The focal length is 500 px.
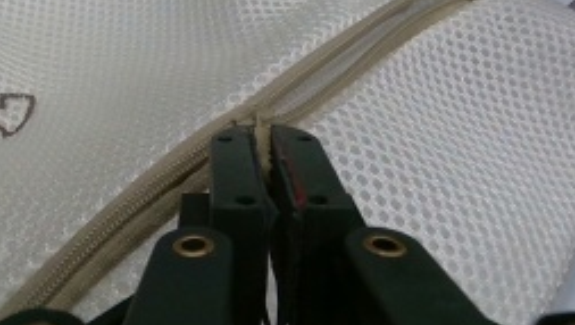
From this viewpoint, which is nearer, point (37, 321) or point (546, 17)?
point (37, 321)

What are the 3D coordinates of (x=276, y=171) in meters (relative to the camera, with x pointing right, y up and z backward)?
(-0.003, -0.002, -0.094)

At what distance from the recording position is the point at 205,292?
0.063 m

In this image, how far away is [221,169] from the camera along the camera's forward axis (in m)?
0.088

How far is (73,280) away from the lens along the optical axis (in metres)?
0.106

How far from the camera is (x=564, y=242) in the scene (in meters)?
0.178

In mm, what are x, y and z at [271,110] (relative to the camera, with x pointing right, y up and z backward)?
(-5, 15, -144)

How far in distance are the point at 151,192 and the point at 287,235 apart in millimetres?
48

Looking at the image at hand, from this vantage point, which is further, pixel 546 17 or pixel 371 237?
pixel 546 17

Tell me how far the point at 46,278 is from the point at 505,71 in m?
0.170

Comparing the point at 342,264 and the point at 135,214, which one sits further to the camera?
the point at 135,214

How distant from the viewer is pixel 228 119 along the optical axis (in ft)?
0.458

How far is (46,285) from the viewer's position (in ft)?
0.337

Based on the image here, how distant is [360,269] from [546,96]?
0.512ft

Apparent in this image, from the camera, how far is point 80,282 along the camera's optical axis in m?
0.107

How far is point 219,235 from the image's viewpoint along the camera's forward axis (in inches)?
2.88

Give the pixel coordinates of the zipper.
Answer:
[364,57]
